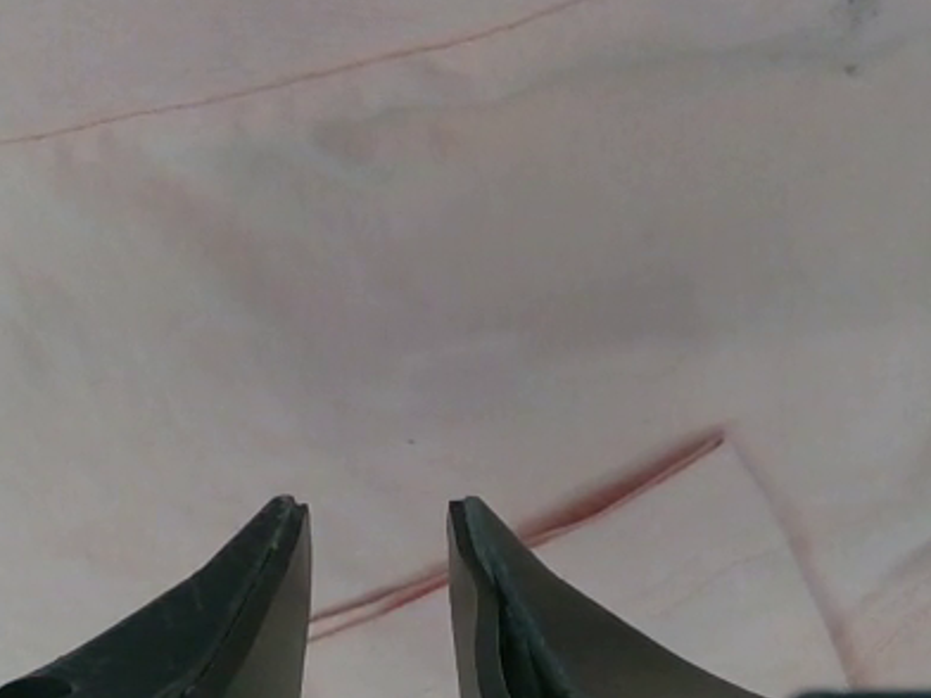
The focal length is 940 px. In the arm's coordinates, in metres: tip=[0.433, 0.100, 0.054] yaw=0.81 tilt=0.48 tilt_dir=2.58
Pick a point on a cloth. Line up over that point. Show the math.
Cloth: pixel (93, 186)
Going straight down, the gripper lands at: (399, 413)
Gap right in the picture ≈ -0.056 m
Gap up in the picture ≈ 0.045 m
Picture right, in the arm's axes = (cos(yaw), sin(yaw)) = (cos(0.81), sin(0.81)) = (0.689, 0.724)
Picture up, in the arm's axes = (-sin(yaw), cos(yaw)) = (-0.724, 0.689)
Move = gap right × picture right + gap up × picture up = -0.056 × (0.689, 0.724) + 0.045 × (-0.724, 0.689) = (-0.071, -0.010) m
Goal = tip + move = (0.433, 0.100) + (-0.071, -0.010) = (0.362, 0.090) m
Length of the move = √((-0.071)² + (-0.010)²) = 0.072 m
Already lined up (within 0.02 m)? 0.072 ≥ 0.02, so no
